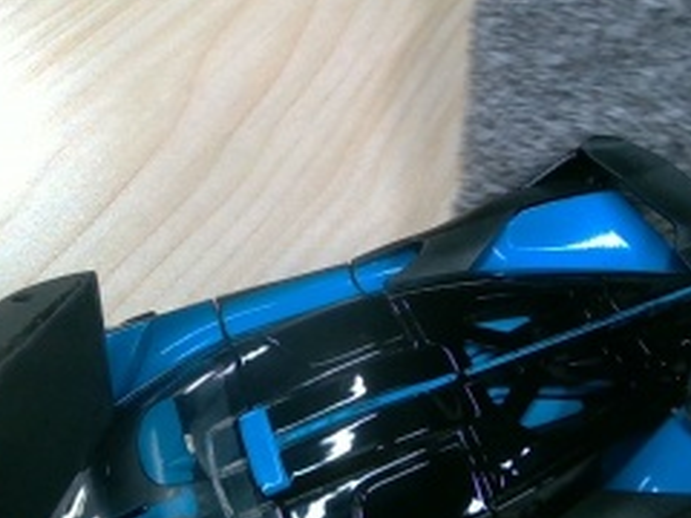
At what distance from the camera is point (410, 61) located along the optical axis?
0.178m

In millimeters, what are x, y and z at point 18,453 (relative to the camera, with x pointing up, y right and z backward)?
(-21, -35, -66)

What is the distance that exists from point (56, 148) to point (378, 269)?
94 mm

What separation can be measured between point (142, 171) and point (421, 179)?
0.068 metres

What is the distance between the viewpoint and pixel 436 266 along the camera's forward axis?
10.8 centimetres

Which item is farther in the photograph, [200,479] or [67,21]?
[67,21]

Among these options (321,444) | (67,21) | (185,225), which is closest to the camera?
(321,444)

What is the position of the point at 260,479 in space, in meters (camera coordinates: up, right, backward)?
(-0.028, -0.011, -0.079)

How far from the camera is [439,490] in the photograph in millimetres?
81

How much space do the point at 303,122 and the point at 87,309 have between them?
0.095 m

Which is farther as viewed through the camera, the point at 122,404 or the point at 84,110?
the point at 84,110

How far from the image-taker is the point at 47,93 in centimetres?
16.4

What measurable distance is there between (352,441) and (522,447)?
0.024m

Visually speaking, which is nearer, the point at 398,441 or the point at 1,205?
the point at 398,441

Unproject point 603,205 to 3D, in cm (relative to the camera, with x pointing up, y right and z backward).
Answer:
(1.0, 4.6, -11.3)

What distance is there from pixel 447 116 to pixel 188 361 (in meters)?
0.101

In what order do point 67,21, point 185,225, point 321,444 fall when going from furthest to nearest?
point 67,21
point 185,225
point 321,444

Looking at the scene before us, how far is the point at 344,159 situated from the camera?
0.156 metres

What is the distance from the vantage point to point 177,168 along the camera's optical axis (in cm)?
15.2

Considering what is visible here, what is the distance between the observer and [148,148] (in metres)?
0.155

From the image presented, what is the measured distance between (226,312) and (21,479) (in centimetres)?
4.4

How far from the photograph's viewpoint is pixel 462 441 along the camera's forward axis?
0.275 ft

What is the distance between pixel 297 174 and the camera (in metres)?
0.153
